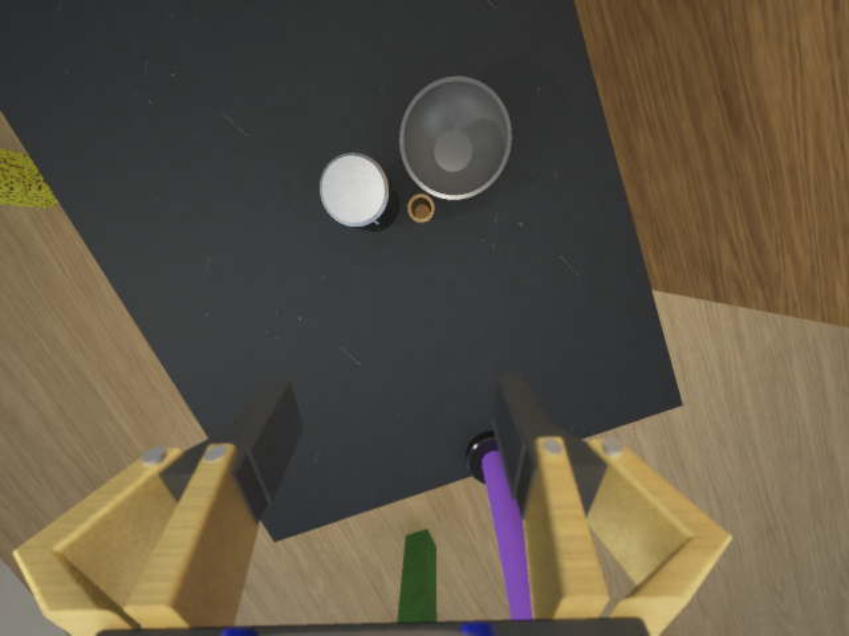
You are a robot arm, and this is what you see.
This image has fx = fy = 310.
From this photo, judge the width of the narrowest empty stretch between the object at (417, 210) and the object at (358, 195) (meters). 0.016 m.
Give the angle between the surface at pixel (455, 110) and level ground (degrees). 38 degrees.
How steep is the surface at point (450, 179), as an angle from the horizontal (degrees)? 34 degrees.
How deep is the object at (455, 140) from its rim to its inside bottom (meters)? 0.042 m.
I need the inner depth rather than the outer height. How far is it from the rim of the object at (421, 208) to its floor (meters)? 0.047 m.
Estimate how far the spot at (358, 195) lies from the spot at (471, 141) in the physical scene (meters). 0.186 m.
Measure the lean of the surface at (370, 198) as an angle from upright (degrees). 90 degrees.
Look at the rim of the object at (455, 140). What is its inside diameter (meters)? 0.124 m.
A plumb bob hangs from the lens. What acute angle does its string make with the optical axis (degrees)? 13 degrees.
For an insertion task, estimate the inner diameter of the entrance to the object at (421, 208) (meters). 0.025 m.
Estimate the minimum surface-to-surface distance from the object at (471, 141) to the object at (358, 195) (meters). 0.024 m.
